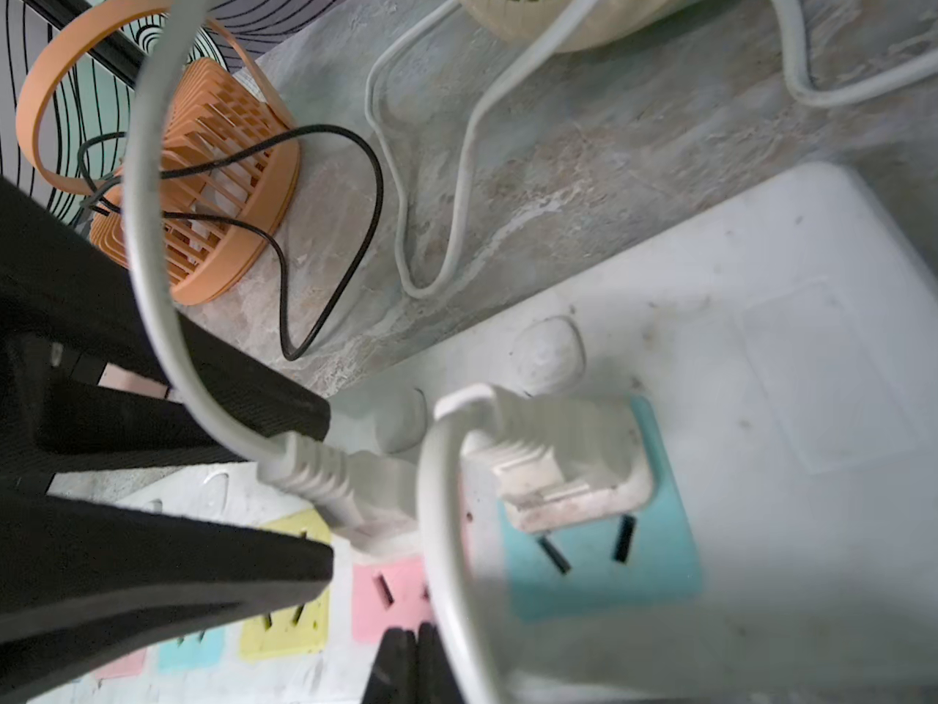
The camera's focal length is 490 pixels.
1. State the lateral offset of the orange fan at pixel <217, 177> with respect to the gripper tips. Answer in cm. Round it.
11cm to the left, roughly.
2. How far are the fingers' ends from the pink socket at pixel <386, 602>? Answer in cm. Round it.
Something like 2cm.
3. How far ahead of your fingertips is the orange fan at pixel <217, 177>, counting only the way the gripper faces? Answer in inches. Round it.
Still 9in.
